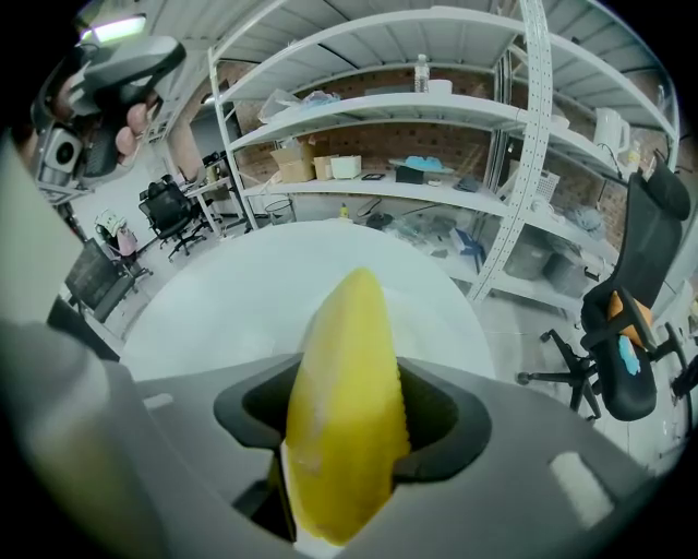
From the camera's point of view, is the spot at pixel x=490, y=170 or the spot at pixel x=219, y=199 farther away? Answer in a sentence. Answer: Ranking the spot at pixel x=219, y=199 and the spot at pixel x=490, y=170 by depth, the farther comes out as the spot at pixel x=219, y=199.
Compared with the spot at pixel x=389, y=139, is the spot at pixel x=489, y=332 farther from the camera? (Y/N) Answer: N
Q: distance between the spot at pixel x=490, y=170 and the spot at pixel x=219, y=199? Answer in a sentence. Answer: The distance of the spot at pixel x=490, y=170 from the spot at pixel x=219, y=199 is about 151 inches.
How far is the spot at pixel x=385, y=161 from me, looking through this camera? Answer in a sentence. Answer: Along the camera's viewing axis, the spot at pixel x=385, y=161 is 45 inches out.
